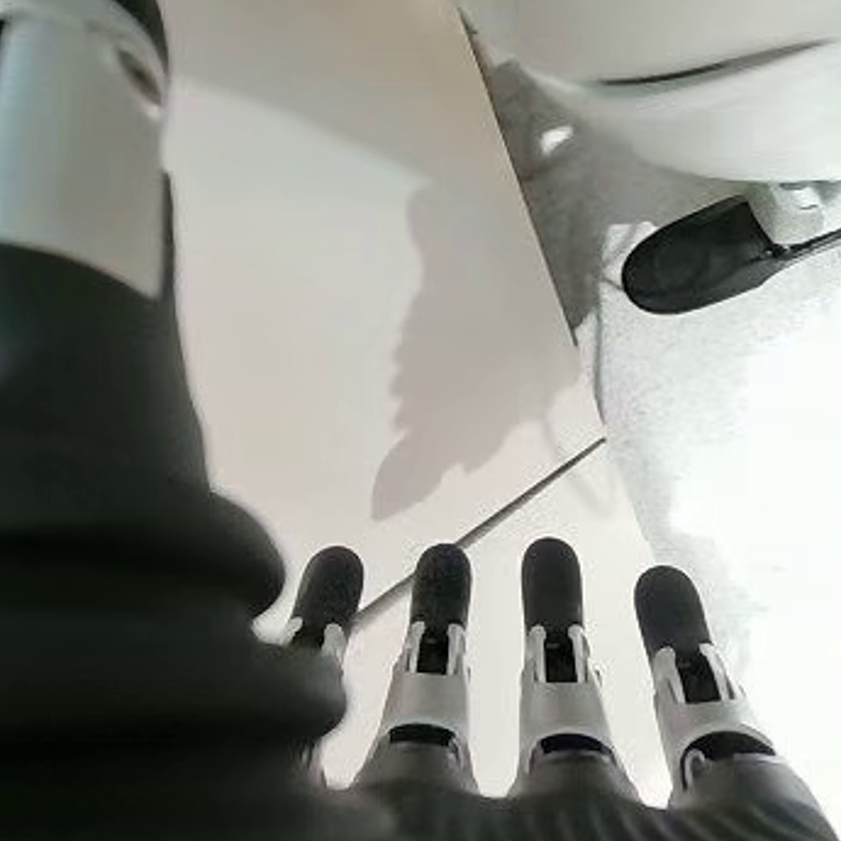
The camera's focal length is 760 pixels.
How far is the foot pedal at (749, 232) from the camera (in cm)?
53.5
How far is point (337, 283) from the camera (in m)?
0.243
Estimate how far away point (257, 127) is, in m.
0.225
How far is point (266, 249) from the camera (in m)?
0.211
